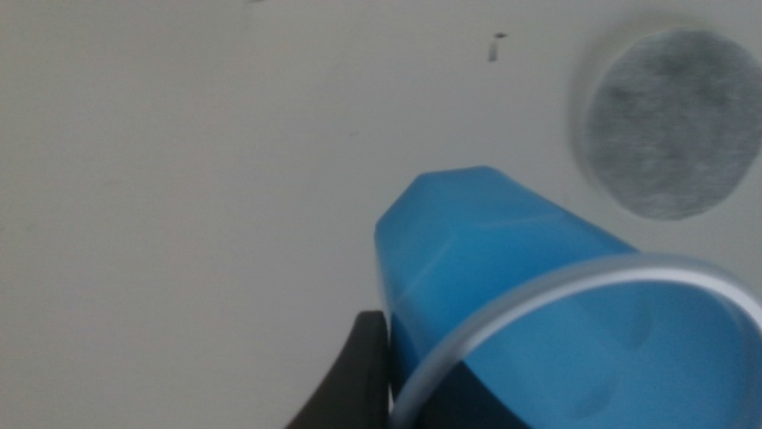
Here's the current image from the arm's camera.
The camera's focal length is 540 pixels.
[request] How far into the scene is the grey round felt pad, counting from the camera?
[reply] about 252 mm
